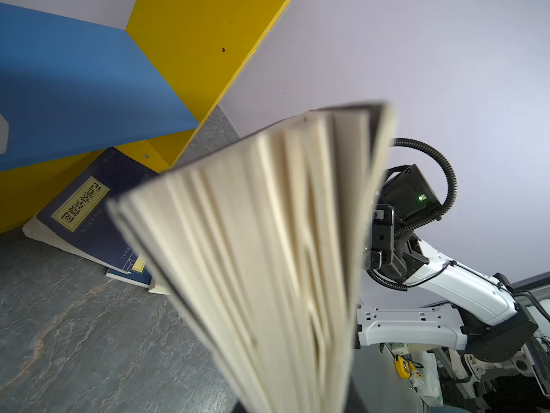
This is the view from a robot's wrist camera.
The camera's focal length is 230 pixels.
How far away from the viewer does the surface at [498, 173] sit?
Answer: 0.56 m
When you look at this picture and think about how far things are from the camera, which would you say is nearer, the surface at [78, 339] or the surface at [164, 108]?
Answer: the surface at [78, 339]
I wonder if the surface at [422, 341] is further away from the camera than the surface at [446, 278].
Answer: yes
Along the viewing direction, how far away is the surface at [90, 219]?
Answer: 0.37 m
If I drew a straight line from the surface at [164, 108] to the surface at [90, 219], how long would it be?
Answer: 0.20 m
